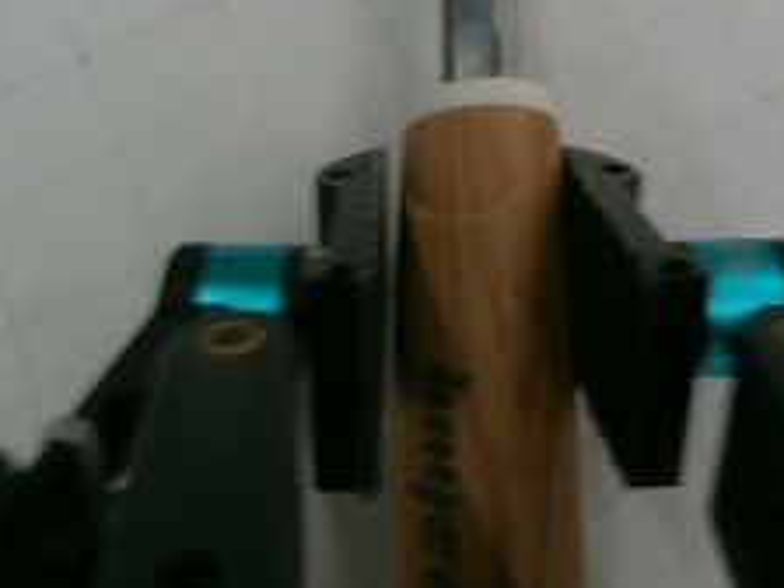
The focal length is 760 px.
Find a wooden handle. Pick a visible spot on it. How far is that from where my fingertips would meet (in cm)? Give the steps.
Where the fingertips would meet: pixel (451, 229), depth ≈ 11.2 cm
Wooden handle: pixel (488, 439), depth ≈ 7.0 cm
Ahead = object depth - fingertip depth = 7.0 - 11.2 = -4.2 cm
Right of the fingertips ≈ 0.0 cm
Down from the fingertips ≈ 1.7 cm
Straight-line distance = √(ahead² + right² + down²) = √((-4.2)² + 0.0² + 1.7²) = 4.5 cm
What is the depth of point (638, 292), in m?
0.066
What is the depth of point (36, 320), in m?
0.111
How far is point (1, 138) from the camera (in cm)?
12.2
